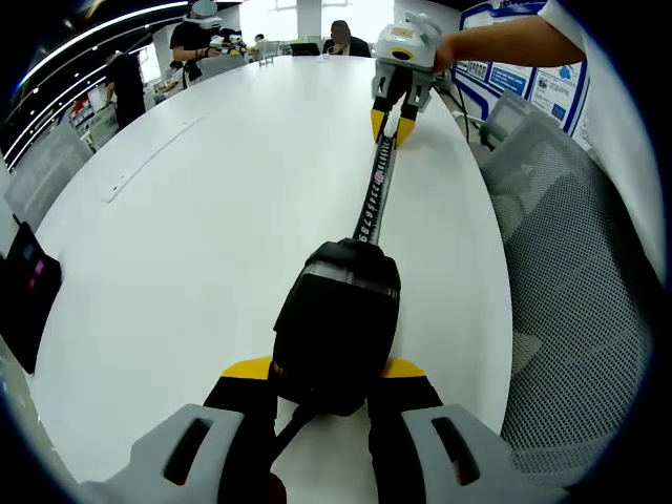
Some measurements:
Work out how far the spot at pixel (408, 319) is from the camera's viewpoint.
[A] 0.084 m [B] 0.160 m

B

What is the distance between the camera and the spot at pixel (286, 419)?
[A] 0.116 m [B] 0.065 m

A

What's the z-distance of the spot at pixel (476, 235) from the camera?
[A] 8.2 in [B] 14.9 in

A

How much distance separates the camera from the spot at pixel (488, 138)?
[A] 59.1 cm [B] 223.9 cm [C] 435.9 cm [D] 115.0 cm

D

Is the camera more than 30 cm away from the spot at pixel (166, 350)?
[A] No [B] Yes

A

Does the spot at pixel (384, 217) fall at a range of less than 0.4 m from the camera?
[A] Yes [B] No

A

